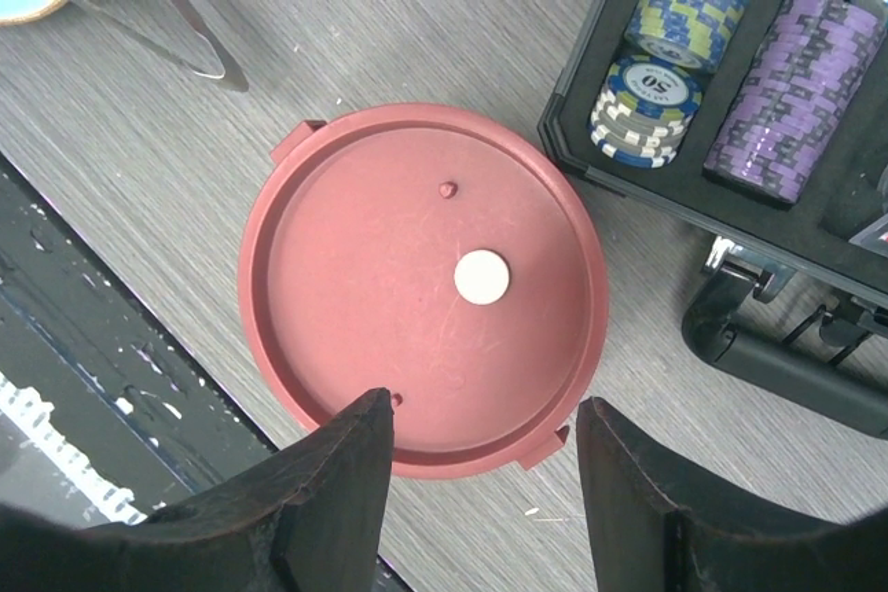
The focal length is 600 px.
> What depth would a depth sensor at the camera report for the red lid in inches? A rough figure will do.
9 inches
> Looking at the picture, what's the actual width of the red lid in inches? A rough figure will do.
6 inches
